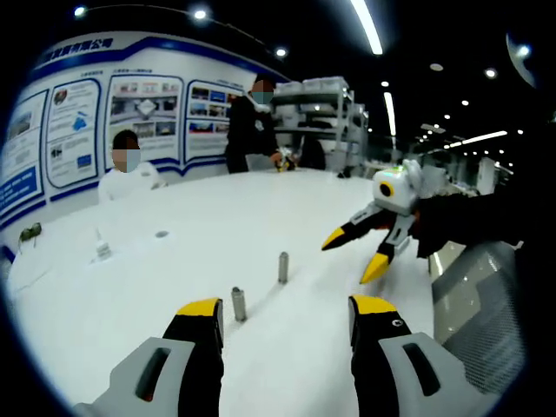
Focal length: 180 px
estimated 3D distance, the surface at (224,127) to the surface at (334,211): 2.26 m.
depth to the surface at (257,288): 0.28 m.
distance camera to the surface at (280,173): 1.42 m.
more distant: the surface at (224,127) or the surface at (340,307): The surface at (224,127).
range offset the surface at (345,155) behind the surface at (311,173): 1.11 m.
